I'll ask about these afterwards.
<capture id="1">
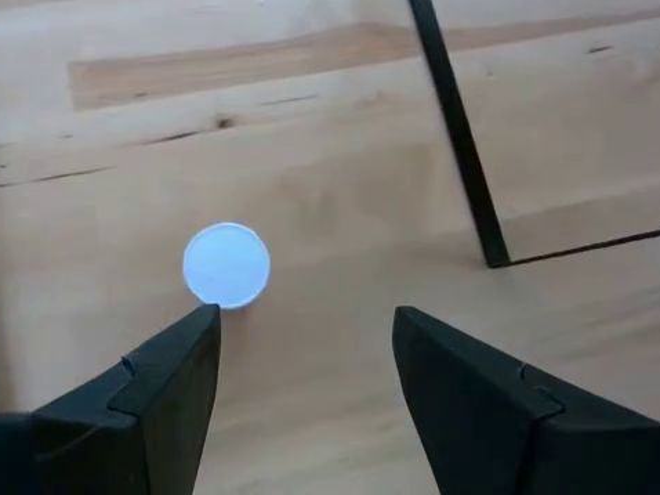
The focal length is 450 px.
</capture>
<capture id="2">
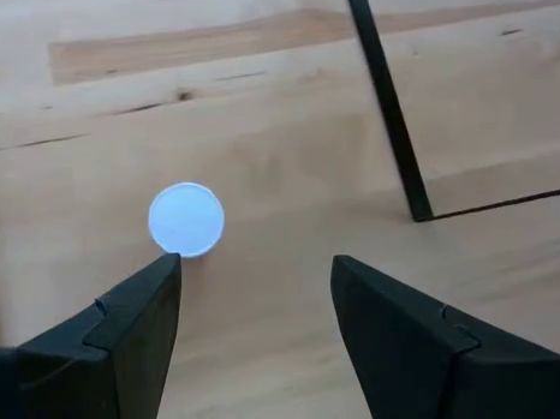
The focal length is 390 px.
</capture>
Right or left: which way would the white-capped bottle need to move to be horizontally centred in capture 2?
Right.
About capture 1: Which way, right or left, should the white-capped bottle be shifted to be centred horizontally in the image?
Right.
